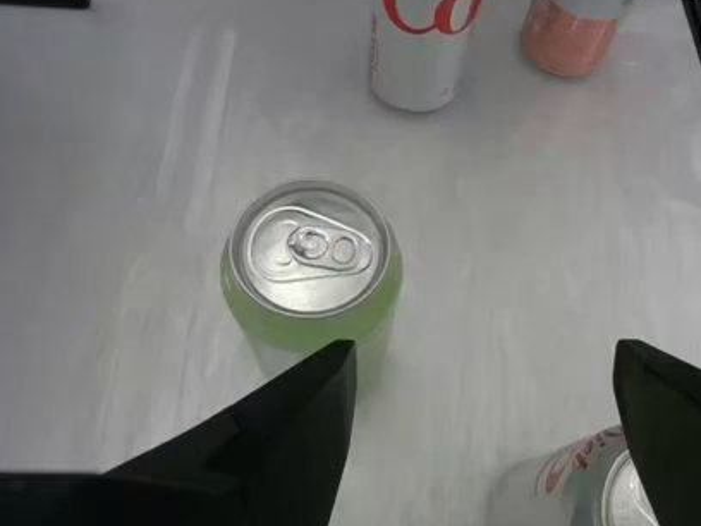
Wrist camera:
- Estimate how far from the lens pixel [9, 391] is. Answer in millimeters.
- 296 millimeters.
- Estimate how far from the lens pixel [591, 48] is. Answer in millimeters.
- 365 millimeters.
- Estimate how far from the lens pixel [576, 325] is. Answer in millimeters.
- 311 millimeters.
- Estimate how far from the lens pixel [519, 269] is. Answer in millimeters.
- 327 millimeters.
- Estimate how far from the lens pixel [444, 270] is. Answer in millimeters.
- 326 millimeters.
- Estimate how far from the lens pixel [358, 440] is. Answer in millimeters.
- 284 millimeters.
